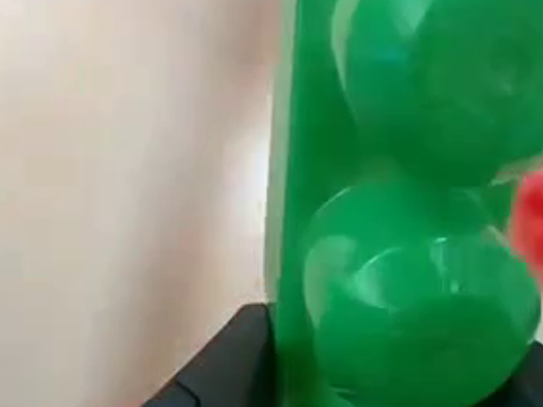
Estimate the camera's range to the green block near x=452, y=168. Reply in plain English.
The green block near x=452, y=168 appears at a camera distance of 6.7 cm.
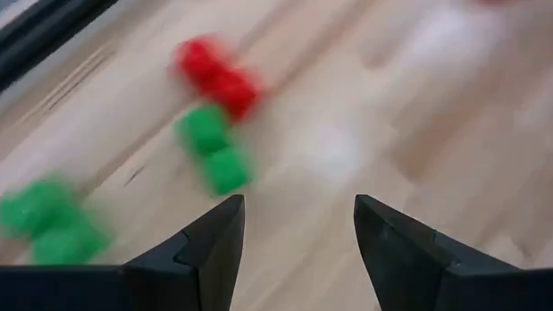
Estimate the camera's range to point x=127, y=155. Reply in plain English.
Point x=127, y=155 appears at a camera distance of 21.8 cm.
